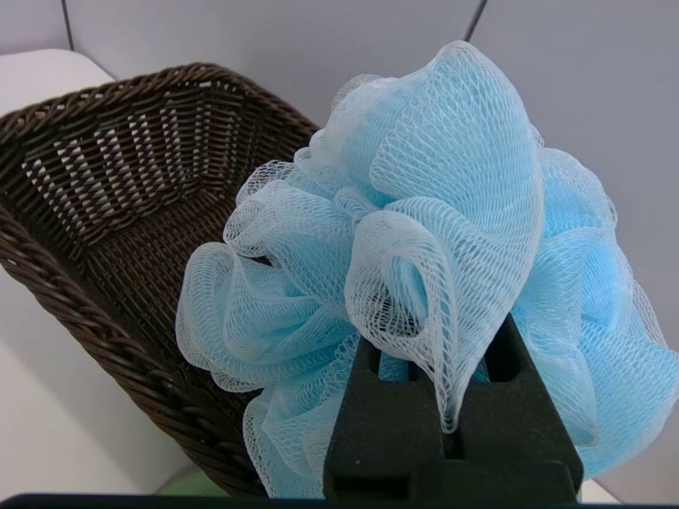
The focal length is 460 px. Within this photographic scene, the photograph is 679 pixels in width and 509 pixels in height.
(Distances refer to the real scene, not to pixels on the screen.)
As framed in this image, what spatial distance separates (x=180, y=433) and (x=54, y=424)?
0.127 metres

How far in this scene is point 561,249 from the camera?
0.097 metres

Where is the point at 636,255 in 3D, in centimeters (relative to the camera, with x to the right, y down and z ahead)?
(16.0, 0.1, 23.1)

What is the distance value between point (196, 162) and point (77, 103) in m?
0.101

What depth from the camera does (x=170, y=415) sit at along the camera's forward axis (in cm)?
19.4

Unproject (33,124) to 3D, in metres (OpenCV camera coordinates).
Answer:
(-0.170, -0.073, 0.275)

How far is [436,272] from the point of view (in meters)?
0.076

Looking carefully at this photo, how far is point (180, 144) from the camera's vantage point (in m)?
0.361

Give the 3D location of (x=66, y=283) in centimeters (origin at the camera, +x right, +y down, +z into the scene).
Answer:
(-12.2, 1.3, 21.9)

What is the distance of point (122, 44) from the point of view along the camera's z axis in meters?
0.454

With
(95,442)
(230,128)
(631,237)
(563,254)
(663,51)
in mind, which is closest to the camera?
(563,254)

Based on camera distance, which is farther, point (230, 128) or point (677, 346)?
point (230, 128)

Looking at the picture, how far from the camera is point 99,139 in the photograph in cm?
31.1

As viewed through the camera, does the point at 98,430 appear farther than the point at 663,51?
Yes

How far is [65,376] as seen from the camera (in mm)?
290

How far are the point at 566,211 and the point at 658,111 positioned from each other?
0.141 meters

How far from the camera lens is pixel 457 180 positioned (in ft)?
0.277

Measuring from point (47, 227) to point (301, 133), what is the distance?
0.558 ft

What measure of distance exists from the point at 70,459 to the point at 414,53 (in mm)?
295

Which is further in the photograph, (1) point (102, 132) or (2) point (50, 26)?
(2) point (50, 26)

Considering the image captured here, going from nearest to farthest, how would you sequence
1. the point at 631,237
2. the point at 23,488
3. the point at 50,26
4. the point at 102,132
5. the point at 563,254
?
the point at 563,254 → the point at 631,237 → the point at 23,488 → the point at 102,132 → the point at 50,26

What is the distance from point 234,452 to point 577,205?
0.158 m

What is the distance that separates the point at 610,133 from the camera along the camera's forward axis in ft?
0.694
